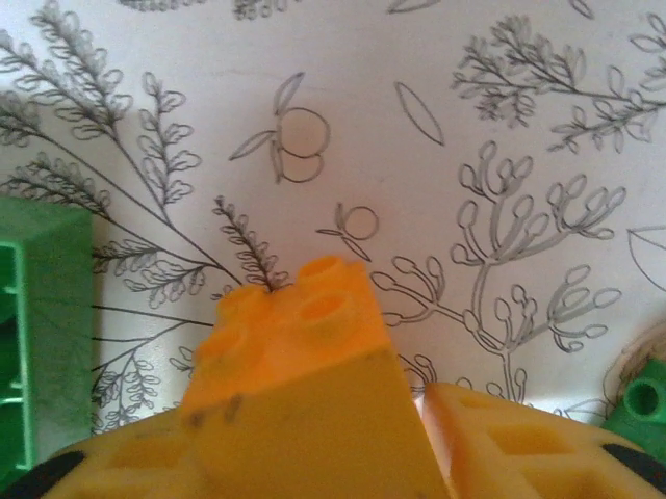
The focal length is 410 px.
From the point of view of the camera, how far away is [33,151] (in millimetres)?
72

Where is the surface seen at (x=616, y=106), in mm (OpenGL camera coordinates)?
(53, 27, -76)

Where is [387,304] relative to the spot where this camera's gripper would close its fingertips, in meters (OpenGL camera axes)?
(0.010, 0.024, 0.007)

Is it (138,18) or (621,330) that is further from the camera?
(621,330)

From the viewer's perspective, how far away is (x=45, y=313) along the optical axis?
0.06 m

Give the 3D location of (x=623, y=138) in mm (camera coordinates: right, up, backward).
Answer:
(56, 21, -78)

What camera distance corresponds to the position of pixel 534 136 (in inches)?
3.03

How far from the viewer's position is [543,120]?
0.249 ft

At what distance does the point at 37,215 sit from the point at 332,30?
0.06 metres

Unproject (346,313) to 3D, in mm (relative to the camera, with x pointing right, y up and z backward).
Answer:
(2, -10, -64)

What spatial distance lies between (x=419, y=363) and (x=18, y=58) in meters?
0.10

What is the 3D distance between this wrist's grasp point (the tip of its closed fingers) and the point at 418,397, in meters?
0.02

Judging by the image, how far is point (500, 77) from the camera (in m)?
0.07

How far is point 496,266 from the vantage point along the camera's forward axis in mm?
85

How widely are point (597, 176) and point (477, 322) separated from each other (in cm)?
3.8

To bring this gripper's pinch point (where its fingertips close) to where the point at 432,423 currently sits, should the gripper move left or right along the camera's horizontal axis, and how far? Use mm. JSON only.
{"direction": "right", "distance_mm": 18}

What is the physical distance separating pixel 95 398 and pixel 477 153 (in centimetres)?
9.6

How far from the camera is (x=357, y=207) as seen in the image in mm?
79

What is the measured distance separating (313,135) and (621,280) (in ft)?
0.24

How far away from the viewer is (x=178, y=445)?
7.1 centimetres

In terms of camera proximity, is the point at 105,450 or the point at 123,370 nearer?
the point at 105,450

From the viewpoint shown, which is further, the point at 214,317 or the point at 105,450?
the point at 214,317

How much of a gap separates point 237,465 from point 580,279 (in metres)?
0.08

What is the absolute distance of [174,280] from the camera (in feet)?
0.27
